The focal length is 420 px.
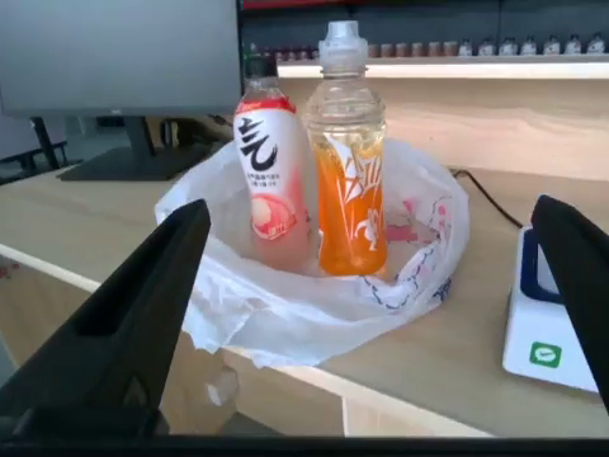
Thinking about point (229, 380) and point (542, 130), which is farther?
point (229, 380)

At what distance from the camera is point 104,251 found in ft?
1.889

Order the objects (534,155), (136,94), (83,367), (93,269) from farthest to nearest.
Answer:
(136,94) > (534,155) > (93,269) > (83,367)

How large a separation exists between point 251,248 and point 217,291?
110 millimetres

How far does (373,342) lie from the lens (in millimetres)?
338

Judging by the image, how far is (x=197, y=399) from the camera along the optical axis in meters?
1.285

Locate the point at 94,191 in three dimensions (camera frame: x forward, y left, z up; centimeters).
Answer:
(79.2, 38.0, 6.8)

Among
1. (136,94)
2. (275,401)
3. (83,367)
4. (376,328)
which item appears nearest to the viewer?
(83,367)

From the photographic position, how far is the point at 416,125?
716 mm

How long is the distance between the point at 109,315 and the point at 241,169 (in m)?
0.368

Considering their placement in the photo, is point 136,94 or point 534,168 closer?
point 534,168

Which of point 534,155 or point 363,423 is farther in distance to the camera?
point 534,155

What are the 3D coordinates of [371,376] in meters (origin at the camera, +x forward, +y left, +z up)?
(0.309, -0.051, -0.112)

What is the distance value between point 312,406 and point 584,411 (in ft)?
3.317

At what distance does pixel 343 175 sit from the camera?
0.351 metres

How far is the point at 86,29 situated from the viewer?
0.760 m

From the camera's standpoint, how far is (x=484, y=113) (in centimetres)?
64.6

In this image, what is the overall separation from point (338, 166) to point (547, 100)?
0.435 metres

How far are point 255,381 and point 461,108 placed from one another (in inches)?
40.27

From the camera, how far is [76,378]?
0.227ft

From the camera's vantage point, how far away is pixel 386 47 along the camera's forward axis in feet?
6.573

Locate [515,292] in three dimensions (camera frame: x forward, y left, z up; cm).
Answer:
(28.5, -15.2, -4.6)

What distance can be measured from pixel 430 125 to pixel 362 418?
1.745 ft
